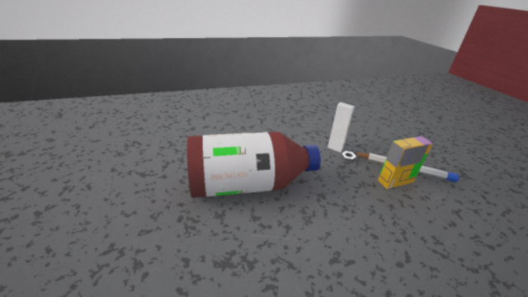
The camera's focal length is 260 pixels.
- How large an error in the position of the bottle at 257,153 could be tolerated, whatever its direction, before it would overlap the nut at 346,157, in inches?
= 2.4
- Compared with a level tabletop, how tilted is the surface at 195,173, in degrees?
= 65
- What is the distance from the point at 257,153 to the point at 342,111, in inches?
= 5.8
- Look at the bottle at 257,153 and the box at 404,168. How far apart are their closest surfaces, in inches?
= 3.2
